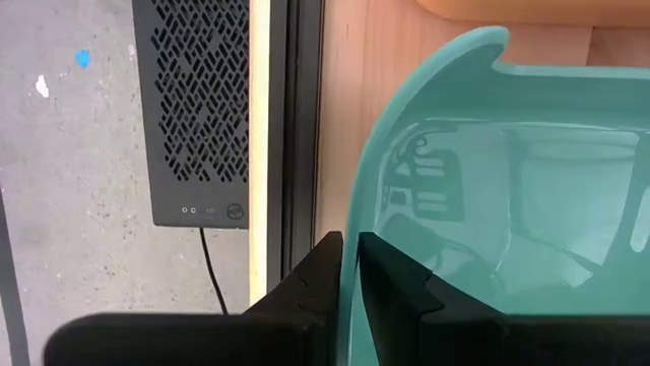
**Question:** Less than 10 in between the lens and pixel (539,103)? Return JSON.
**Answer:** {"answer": true}

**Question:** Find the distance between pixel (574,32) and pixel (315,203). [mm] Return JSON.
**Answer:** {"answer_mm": 132}

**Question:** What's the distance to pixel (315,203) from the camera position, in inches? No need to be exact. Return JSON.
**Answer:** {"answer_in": 6}

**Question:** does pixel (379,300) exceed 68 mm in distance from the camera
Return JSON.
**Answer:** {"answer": true}

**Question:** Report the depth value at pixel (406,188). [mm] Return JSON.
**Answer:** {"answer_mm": 136}

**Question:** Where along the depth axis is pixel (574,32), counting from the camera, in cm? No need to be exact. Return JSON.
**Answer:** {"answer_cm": 14}

